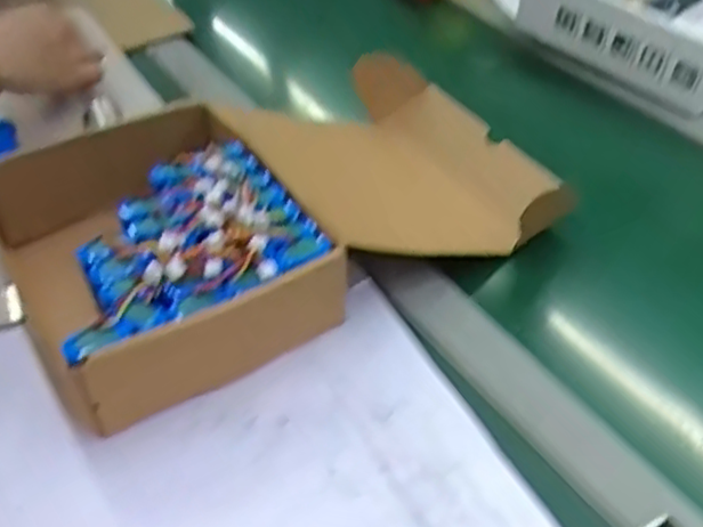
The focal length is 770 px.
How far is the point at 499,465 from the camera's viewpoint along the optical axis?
436 millimetres

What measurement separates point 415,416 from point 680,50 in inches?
17.22

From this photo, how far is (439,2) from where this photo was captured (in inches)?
36.10

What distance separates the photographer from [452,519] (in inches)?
16.27

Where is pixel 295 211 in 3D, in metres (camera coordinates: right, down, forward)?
(-0.036, -0.033, 0.492)

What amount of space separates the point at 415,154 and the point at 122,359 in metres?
0.307

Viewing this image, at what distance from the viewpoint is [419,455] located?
440 millimetres

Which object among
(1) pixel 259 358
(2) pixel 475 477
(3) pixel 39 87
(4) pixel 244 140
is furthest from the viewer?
(3) pixel 39 87

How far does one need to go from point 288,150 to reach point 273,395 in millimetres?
178

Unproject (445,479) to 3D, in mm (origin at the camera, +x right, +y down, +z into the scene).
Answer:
(53, 121, 430)

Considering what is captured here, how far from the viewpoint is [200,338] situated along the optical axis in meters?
0.434

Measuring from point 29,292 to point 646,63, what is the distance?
562 mm

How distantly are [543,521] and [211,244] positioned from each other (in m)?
0.241

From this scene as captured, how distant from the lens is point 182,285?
0.443 meters

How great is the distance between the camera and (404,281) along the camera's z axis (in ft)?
1.780

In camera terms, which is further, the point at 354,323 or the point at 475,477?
the point at 354,323

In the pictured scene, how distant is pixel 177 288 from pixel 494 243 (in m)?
0.241

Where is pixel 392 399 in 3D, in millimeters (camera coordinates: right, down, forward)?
(25, 83, 469)

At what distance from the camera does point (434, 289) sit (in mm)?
542

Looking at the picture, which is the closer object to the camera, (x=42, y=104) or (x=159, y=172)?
(x=159, y=172)

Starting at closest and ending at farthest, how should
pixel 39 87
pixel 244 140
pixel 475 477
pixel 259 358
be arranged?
1. pixel 475 477
2. pixel 259 358
3. pixel 244 140
4. pixel 39 87

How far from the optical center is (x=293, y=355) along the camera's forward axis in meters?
0.495
